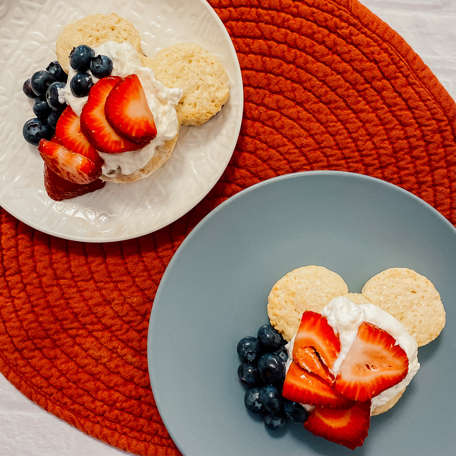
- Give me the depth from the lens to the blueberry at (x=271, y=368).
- 34.4 cm
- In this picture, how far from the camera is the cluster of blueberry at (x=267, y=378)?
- 34.6 cm
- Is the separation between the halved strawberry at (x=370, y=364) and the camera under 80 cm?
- yes
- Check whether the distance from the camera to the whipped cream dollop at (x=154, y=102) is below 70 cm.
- yes
